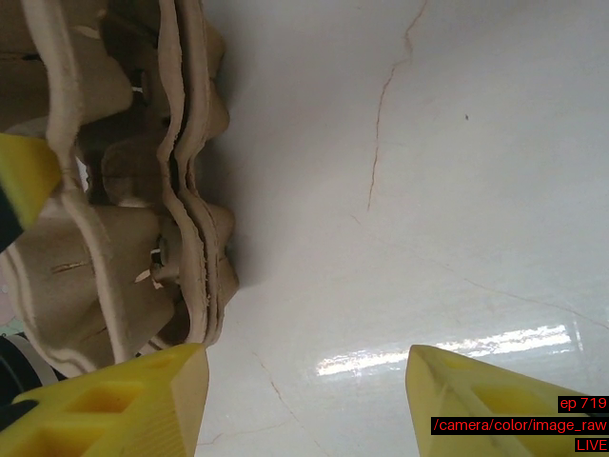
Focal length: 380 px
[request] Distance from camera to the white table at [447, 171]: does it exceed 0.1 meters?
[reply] Yes
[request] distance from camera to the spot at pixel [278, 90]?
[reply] 0.215 meters
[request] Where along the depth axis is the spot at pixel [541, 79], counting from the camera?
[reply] 0.155 meters
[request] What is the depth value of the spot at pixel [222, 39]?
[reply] 0.220 meters
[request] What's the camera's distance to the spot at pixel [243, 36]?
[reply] 0.220 meters
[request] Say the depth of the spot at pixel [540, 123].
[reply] 0.158 meters
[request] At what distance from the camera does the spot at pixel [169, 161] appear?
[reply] 0.190 meters
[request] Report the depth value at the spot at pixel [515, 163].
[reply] 0.165 meters
